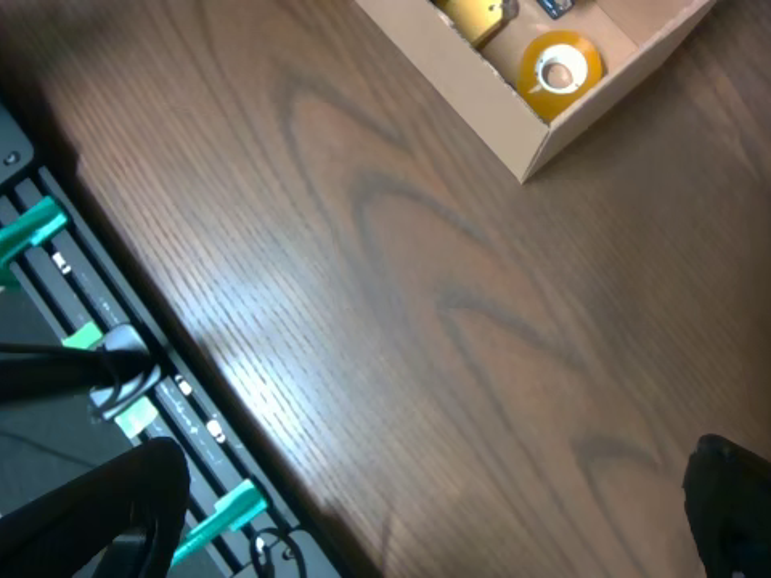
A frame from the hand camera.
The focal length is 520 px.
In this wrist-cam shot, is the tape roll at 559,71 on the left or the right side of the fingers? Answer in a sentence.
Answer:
Horizontally, the tape roll at 559,71 is offset from the gripper to the right.
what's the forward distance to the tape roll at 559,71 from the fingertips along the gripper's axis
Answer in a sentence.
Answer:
Along the gripper's pointing direction, the tape roll at 559,71 lies ahead of the fingertips by 31.6cm.
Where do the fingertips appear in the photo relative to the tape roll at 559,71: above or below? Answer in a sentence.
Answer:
In the photo, the fingertips are below the tape roll at 559,71.
